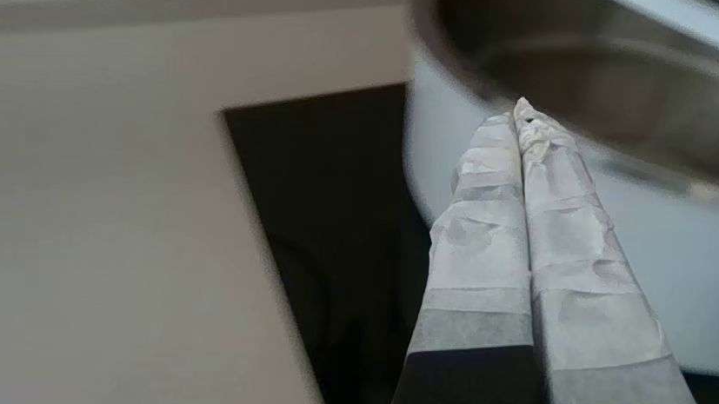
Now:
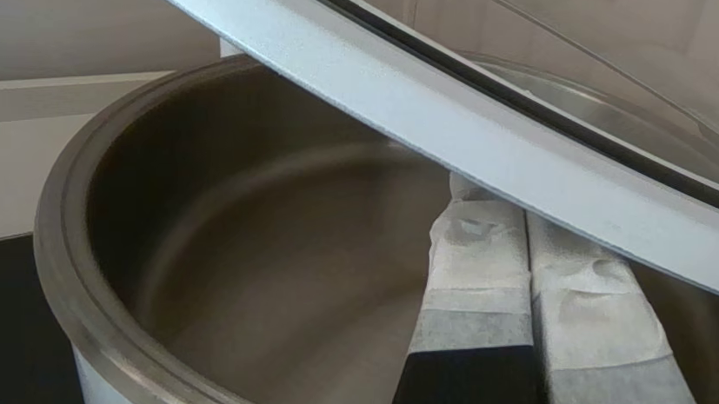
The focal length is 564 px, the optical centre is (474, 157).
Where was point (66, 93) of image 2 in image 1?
out of view
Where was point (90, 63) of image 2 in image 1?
out of view
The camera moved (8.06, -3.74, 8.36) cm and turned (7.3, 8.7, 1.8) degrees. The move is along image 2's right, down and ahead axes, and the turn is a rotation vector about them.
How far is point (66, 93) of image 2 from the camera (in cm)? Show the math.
Match in image 1: out of view, so can't triangulate
Depth by eye ≈ 46.2 cm
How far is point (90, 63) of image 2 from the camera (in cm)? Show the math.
Match in image 1: out of view, so can't triangulate
Depth by eye ≈ 50.3 cm
